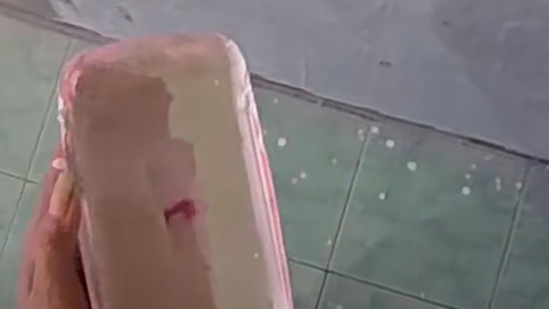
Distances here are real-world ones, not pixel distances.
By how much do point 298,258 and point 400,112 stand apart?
1.059ft

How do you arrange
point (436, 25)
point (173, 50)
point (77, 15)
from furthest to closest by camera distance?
point (77, 15), point (436, 25), point (173, 50)

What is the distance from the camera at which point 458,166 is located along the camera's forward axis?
1488 millimetres

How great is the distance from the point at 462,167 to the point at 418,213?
0.112m

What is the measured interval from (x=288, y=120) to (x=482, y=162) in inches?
13.95

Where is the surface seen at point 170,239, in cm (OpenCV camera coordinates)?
(-6.6, 5.4, 50.0)

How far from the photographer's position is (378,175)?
1.493 metres

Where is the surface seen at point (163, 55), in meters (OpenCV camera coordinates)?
(-0.066, -0.059, 0.470)

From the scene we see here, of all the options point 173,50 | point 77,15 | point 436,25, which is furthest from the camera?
point 77,15

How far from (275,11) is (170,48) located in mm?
704

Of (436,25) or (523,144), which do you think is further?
(523,144)

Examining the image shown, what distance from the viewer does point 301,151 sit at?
1508 millimetres

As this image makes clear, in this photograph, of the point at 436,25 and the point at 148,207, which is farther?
the point at 436,25

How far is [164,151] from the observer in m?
0.507

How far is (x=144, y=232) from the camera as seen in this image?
502mm

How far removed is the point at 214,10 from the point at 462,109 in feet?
1.581

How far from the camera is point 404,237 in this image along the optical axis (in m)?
1.489

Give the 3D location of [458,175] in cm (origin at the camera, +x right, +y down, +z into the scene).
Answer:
(33.0, 4.0, 148.6)

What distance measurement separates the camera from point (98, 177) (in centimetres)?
50.3

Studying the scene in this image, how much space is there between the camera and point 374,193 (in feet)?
4.892

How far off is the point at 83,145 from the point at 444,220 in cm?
108.0

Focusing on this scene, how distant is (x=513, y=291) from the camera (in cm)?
146.1
